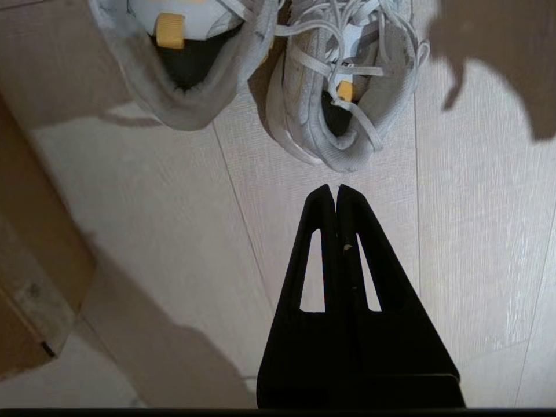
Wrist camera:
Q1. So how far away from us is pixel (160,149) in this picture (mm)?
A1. Estimated at 362 mm.

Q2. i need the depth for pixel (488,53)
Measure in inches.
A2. It's about 14.1 in away.

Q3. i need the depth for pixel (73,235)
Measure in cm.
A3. It's 37.9 cm away.

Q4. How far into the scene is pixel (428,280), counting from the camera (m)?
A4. Around 0.502 m.

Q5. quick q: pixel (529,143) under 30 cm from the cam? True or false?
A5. false

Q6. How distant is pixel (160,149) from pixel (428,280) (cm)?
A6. Just about 38.2 cm.

